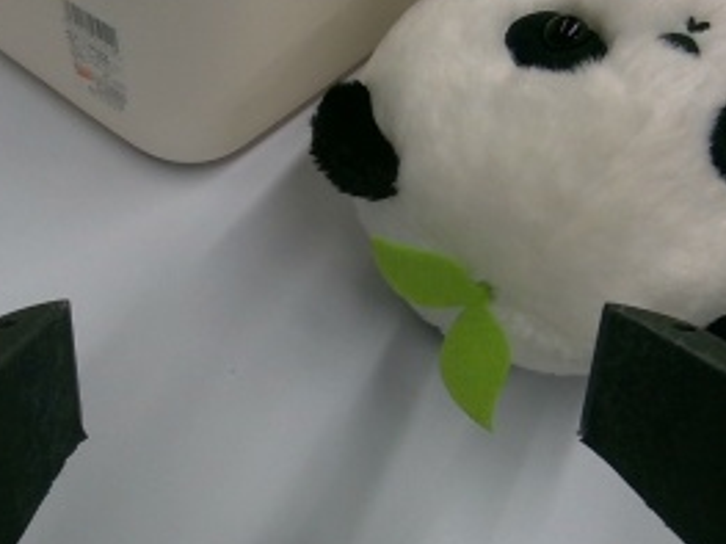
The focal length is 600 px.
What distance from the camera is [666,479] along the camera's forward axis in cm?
9.0

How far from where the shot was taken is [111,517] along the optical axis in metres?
0.157

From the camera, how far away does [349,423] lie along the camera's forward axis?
0.626 feet

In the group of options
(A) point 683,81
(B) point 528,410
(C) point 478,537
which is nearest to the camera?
(A) point 683,81

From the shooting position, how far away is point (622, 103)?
0.140 metres

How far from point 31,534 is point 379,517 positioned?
98 mm

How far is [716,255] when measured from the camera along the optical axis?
0.153 metres

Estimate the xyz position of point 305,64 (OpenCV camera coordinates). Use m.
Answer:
(-0.023, -0.081, 0.235)

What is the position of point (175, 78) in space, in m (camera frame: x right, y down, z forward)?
(-0.062, -0.064, 0.191)

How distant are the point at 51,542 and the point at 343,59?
21.7cm

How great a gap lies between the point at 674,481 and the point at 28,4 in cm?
23.4

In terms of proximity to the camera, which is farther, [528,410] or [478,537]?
[528,410]

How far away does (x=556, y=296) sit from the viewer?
0.156 m

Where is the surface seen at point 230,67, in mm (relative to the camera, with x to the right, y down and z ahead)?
(-44, -67, 193)

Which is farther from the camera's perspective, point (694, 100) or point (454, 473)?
point (454, 473)

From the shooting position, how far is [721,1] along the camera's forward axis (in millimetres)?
147

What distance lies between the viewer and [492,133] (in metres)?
0.149

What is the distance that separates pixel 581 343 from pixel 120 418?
132 mm

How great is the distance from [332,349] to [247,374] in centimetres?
3.1

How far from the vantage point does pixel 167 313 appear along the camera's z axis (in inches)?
7.72

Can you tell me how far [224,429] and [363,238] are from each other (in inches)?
3.66

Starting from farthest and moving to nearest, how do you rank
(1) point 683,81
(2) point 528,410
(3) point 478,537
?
(2) point 528,410 → (3) point 478,537 → (1) point 683,81
